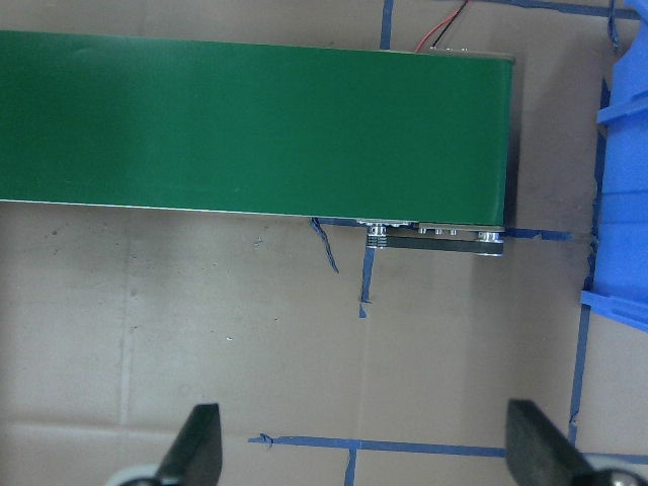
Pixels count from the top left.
The blue bin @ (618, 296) lies roughly 398 mm from the fingertips.
